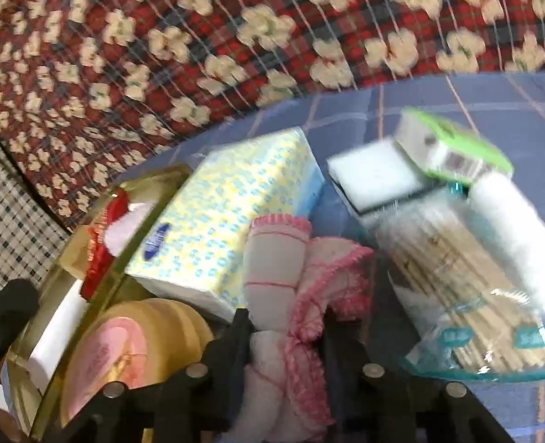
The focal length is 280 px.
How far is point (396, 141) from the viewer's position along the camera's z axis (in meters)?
0.174

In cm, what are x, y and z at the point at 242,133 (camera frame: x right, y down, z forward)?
(-4.2, -12.5, 38.4)

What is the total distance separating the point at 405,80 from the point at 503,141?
0.611 ft

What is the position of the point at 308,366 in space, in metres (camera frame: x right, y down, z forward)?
(0.013, 0.053, 0.092)

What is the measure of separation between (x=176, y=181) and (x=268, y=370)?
18.5 centimetres

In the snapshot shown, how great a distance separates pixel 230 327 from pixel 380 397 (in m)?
0.061

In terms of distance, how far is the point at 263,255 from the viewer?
0.370 ft

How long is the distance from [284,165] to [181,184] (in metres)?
0.108

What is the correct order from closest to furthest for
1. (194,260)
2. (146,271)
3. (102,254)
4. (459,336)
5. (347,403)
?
(347,403)
(459,336)
(194,260)
(146,271)
(102,254)

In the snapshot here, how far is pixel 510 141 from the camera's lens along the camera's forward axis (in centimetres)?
16.2

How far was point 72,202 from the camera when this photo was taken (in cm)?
80.4

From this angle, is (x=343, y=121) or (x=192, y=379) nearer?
(x=192, y=379)

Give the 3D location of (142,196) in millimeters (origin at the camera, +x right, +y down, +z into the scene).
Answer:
(-170, -35, 341)

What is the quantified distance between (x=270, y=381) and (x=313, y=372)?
0.053 ft

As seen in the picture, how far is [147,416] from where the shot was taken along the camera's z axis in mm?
59

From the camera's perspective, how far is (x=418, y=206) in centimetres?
12.5

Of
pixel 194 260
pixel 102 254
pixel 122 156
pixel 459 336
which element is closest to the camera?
pixel 459 336

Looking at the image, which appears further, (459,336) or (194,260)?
(194,260)

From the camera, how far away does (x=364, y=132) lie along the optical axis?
10.13 inches

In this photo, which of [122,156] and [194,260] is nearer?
[194,260]

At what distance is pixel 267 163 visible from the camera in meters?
0.170

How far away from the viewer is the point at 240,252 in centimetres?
13.6

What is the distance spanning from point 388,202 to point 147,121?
0.487m
